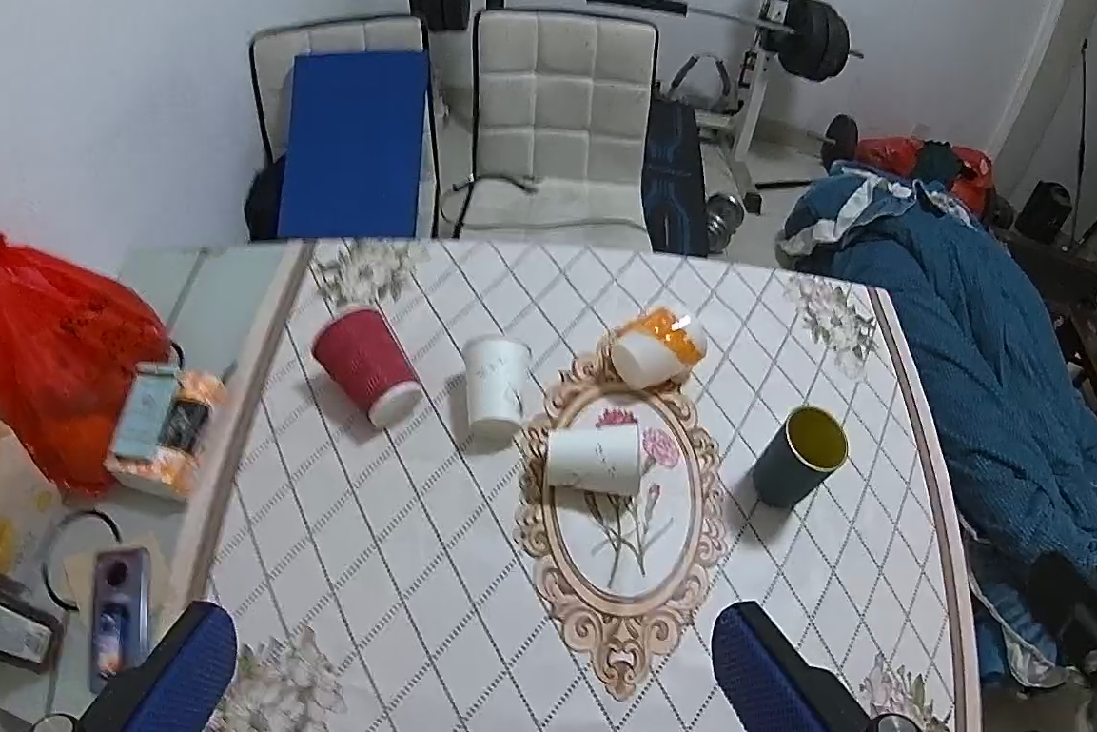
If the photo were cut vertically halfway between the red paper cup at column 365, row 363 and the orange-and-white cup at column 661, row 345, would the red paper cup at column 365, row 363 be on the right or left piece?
left

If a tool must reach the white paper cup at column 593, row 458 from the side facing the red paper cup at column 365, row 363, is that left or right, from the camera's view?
left

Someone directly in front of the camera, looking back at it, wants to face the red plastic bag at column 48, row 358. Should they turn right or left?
right

